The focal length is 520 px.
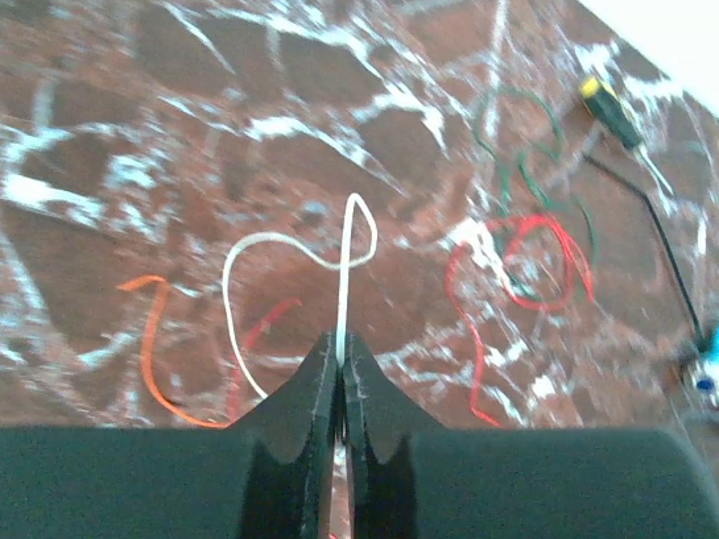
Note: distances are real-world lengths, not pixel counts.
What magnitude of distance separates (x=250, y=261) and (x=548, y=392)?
0.257 m

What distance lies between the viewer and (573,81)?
487 mm

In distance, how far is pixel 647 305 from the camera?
0.479 m

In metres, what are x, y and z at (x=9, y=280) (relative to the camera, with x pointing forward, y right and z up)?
(0.268, -0.188, -0.006)

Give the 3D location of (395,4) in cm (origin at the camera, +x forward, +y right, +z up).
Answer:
(41.2, 2.8, 21.1)

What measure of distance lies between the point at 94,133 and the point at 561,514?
0.331 meters

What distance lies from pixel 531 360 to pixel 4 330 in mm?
357

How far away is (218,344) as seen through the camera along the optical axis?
0.310m

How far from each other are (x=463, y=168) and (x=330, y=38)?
0.141m

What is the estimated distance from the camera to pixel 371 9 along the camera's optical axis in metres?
0.401

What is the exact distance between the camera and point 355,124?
37.7 centimetres

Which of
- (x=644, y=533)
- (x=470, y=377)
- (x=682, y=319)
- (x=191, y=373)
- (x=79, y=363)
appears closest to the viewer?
(x=644, y=533)

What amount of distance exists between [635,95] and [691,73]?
0.092 meters

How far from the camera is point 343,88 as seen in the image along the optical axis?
0.379 metres

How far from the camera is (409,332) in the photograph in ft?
1.207

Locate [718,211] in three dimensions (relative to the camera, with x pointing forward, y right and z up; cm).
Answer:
(54.9, 37.6, 6.1)

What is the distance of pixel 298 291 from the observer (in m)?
0.338

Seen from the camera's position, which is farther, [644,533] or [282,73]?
[282,73]

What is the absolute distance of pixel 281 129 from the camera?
352mm

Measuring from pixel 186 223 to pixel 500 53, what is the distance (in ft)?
1.021

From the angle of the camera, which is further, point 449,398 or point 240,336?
point 449,398

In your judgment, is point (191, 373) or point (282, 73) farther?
point (282, 73)

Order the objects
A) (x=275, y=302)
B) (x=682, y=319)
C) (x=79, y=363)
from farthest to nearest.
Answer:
(x=682, y=319) → (x=275, y=302) → (x=79, y=363)
